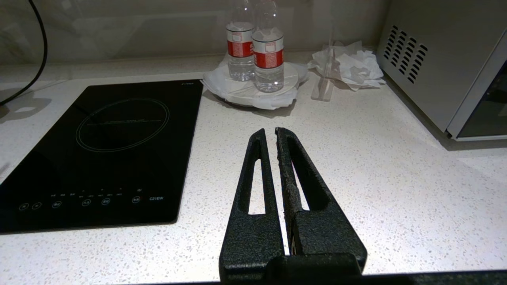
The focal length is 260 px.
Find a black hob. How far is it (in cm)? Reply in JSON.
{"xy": [97, 177], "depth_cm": 42.5}
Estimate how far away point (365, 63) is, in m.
0.632
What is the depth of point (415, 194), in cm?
38.5
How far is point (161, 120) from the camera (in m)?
0.540
